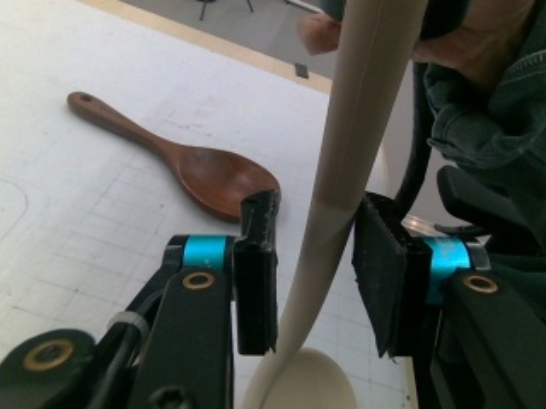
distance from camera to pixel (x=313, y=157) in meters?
roughly 0.400m
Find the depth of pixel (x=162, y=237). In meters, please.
roughly 0.267m
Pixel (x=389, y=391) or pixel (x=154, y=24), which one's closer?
pixel (x=389, y=391)
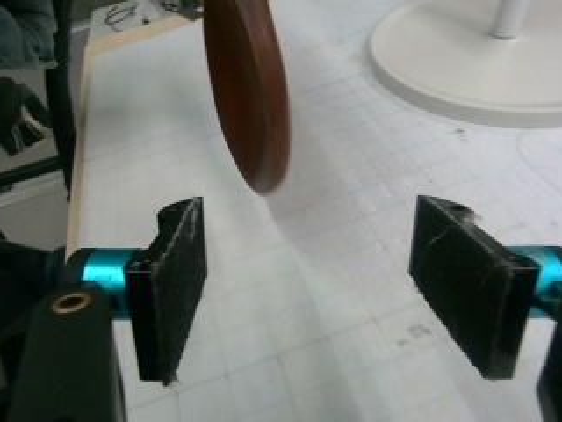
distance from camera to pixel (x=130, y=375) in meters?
roughly 0.177m
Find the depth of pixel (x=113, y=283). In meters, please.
roughly 0.073m
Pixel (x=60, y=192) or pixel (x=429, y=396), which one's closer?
pixel (x=429, y=396)
